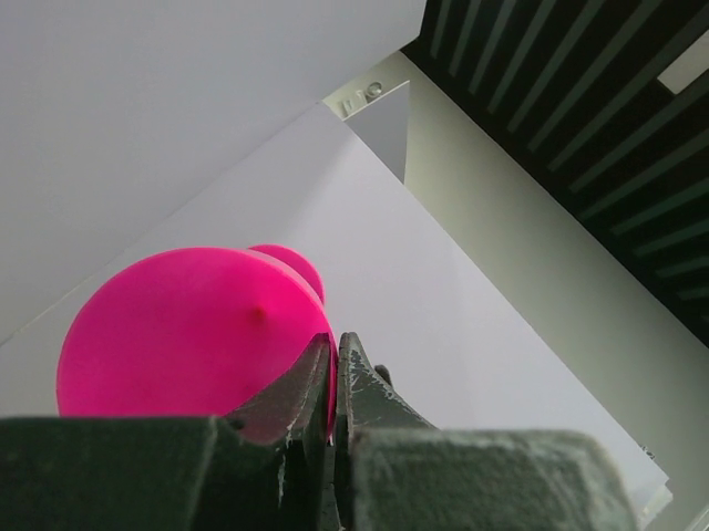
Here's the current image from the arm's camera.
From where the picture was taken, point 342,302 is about 0.839 metres away.
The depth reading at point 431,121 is 2.490 metres.
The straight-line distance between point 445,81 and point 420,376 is 2.174 metres.
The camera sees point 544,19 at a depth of 1.773 metres.
